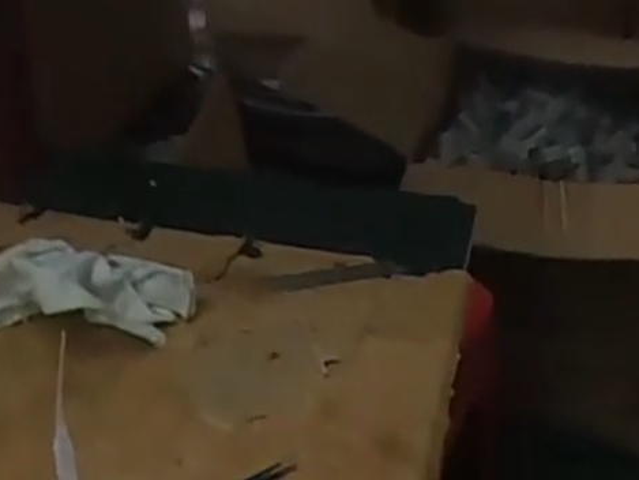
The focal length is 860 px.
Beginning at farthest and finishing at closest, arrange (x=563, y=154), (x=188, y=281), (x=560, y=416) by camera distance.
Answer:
(x=563, y=154), (x=560, y=416), (x=188, y=281)

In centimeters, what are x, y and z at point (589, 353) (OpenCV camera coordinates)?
(40.2, 17.0, 129.4)

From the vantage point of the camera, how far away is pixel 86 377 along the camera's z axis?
1.487 ft

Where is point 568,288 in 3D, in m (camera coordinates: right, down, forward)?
(0.335, 0.065, 1.167)

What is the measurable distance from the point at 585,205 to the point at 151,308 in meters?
0.874

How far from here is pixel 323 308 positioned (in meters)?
0.517

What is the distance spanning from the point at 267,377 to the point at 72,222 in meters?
0.227

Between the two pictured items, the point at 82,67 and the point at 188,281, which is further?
the point at 82,67

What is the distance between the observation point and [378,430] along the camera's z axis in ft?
1.396

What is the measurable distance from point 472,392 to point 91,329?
3.009ft

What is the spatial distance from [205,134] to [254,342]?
0.649m

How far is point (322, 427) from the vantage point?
1.395 feet

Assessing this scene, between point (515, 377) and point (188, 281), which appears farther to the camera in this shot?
point (515, 377)

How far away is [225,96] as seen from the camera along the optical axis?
3.517 feet

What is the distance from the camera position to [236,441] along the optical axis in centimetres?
41.7

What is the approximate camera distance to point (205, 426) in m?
0.425

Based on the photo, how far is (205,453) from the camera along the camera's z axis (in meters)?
0.410

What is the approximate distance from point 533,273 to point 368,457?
74.6 cm

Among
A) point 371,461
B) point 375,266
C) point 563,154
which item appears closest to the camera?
point 371,461

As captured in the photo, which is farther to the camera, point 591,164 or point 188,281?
point 591,164

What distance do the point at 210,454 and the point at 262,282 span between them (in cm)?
15.5

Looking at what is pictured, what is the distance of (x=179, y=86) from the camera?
40.52 inches

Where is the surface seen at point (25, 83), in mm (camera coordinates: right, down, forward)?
(-217, -115, 634)
